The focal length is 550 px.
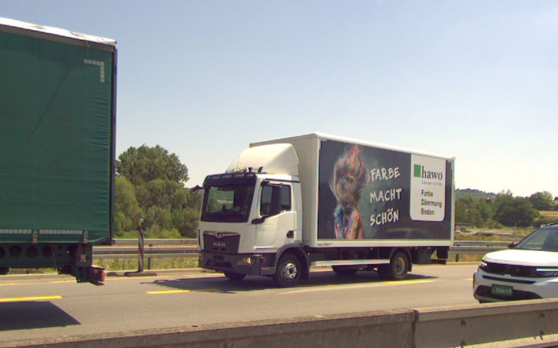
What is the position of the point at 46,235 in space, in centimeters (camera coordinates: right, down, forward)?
(-315, 81, 721)

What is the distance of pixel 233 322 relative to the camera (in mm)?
7908

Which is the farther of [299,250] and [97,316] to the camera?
[299,250]

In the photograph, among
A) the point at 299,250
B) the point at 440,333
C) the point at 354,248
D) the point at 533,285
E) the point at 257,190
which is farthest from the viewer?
the point at 354,248

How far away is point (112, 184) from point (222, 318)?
249 cm

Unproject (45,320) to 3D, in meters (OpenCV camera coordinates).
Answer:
(-3.27, 1.97, 7.35)

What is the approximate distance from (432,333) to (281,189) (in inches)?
256

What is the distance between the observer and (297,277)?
42.3 ft

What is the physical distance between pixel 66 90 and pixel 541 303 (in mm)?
6771

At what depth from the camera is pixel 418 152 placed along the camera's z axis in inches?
633

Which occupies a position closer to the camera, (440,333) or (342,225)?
(440,333)

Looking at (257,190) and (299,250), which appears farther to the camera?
(299,250)

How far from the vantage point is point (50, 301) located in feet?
29.8

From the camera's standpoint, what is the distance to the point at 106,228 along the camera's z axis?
7.62 m

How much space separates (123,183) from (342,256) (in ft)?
26.1

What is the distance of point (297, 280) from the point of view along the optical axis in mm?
13257

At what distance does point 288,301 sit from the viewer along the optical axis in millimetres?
9883

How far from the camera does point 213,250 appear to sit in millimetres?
12632

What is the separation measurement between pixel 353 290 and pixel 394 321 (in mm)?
6472

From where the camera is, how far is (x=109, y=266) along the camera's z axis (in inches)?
304

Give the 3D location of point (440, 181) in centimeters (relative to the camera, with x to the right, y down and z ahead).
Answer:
(486, 25, 1683)

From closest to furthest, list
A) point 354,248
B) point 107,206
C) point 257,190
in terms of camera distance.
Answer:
point 107,206
point 257,190
point 354,248

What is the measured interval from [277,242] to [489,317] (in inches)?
254
